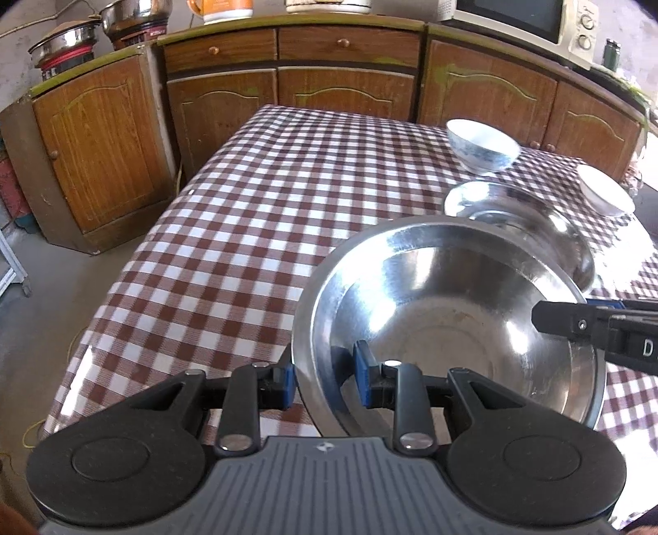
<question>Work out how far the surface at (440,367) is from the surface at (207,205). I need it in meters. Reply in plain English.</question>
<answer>The surface at (207,205) lies at a distance from the surface at (440,367) of about 0.315m.</answer>
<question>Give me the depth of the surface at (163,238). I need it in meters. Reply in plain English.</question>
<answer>By my estimate, the surface at (163,238) is 0.302m from the camera.</answer>
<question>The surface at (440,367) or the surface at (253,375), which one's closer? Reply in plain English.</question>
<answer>Between the surface at (253,375) and the surface at (440,367), the lens is nearest to the surface at (253,375).</answer>
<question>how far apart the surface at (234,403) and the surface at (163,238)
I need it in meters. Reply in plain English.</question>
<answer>The straight-line distance between the surface at (234,403) and the surface at (163,238) is 0.284m.</answer>
